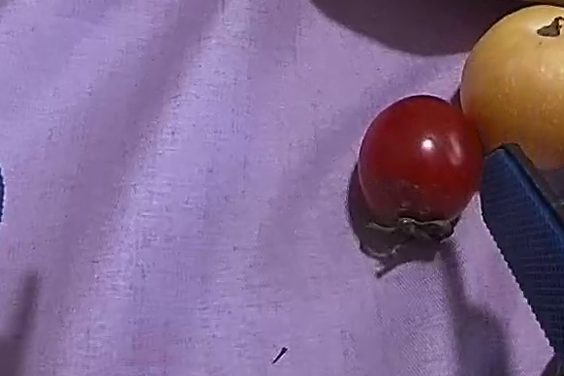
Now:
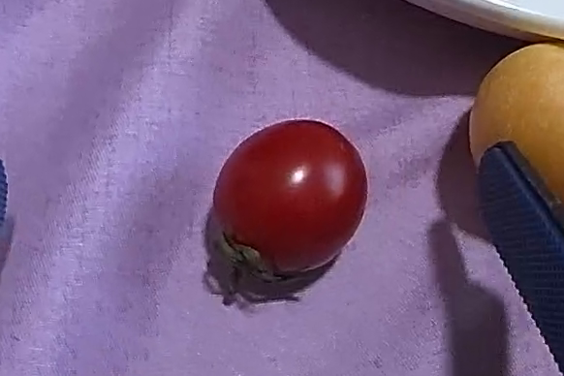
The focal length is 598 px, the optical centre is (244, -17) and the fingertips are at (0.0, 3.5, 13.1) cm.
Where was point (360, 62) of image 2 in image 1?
[385, 30]
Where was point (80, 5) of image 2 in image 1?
out of view
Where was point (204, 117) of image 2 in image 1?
[254, 83]
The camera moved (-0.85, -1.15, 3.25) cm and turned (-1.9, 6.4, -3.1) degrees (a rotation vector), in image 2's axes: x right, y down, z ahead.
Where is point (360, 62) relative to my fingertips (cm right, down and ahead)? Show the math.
Match in image 1: (385, 30)
Lens distortion: small
Without the rotation = (385, 30) rotated by (1.9, -6.4, 3.1) degrees = (314, 15)
Shift in y = 15 - 62 = -47 px
Pixels from centre = 15 - (-17) = 32 px
Depth = (focal length * move down - pixels from centre * move ahead) / shift = (598 * (-1.15) - 32 * 3.25) / (-47) = (-687.7 - 104) / (-47) = -791.7 / (-47) = 16.8 cm
Right of the camera = (x - centre x) * depth / focal length = (360 - 244) * 16.8 / 598 = 3.3 cm
Down from the camera = (y - centre y) * depth / focal length = (62 - (-17)) * 16.8 / 598 = 2.2 cm
Offset = (right, down, depth) - fingertips = (3.3, 2.2, 16.8) - (0.0, 3.5, 13.1) = (3.3, -1.3, 3.7) cm
Between the fingers? no
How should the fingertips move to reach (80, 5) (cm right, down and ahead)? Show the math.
Match in image 1: out of view, so can't triangulate
Depth by eye ≈ 17.9 cm
Right of the camera = (x - centre x) * depth / focal length = (80 - 244) * 17.9 / 598 = -4.9 cm
Down from the camera = (y - centre y) * depth / focal length = (5 - (-17)) * 17.9 / 598 = 0.7 cm
Offset = (right, down, depth) - fingertips = (-4.9, 0.7, 17.9) - (0.0, 3.5, 13.1) = (-4.9, -2.8, 4.8) cm
Between the fingers? no
